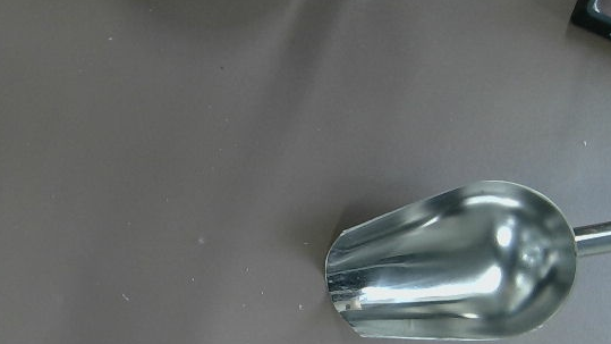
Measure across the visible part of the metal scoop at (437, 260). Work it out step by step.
Real span ≈ 15.1 cm
Edges: (325, 260), (576, 260)
Span in pixels = 576 - 325 = 251 px
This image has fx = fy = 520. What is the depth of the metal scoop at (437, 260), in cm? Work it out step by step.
Distance from the camera = focal length · real span / span in pixels = 520 · 15.1 / 251 = 31.3 cm
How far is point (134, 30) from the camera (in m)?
0.354
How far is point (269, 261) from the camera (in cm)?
35.5
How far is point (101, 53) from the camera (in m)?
0.354
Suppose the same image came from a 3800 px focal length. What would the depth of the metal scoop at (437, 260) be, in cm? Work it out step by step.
Distance from the camera = focal length · real span / span in pixels = 3800 · 15.1 / 251 = 228.6 cm
